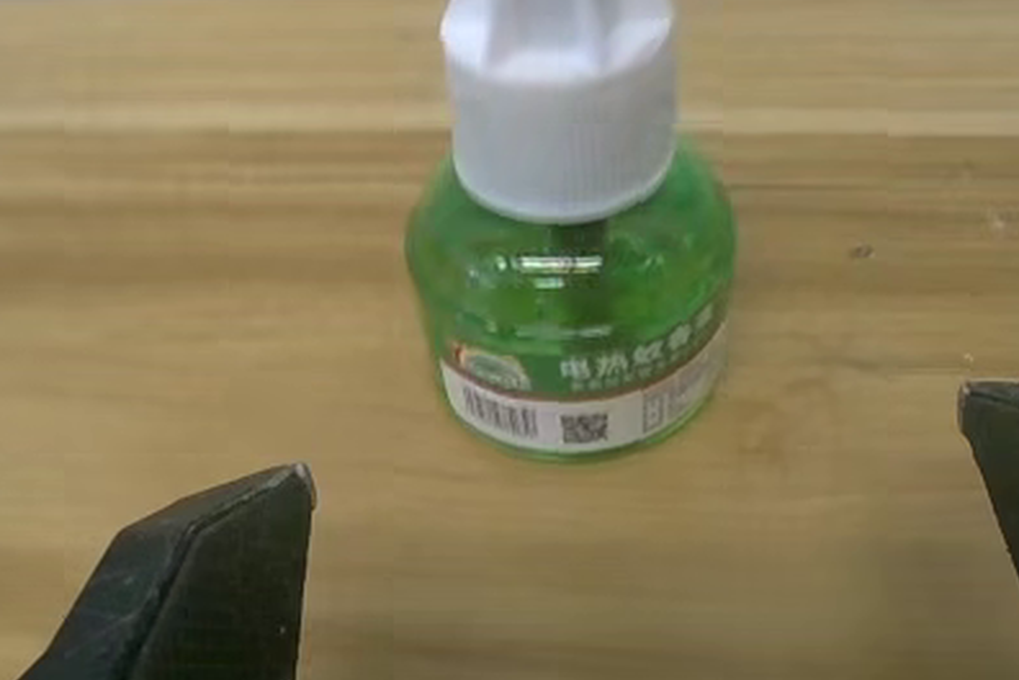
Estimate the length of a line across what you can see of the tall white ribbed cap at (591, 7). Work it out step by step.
Actual size ≈ 2.4 cm
Edges: (451, 7), (670, 7)
Size in the image = 670 − 451 = 219 px
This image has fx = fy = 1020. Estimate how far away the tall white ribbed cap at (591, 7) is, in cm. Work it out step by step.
Distance from the camera = focal length × actual size ÷ size in the image = 1020 × 2.4 ÷ 219 = 11.2 cm
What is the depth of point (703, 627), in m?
0.144
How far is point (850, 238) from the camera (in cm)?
19.2
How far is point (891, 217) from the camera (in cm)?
19.5
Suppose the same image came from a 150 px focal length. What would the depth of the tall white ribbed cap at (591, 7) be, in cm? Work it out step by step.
Distance from the camera = focal length × actual size ÷ size in the image = 150 × 2.4 ÷ 219 = 1.6 cm
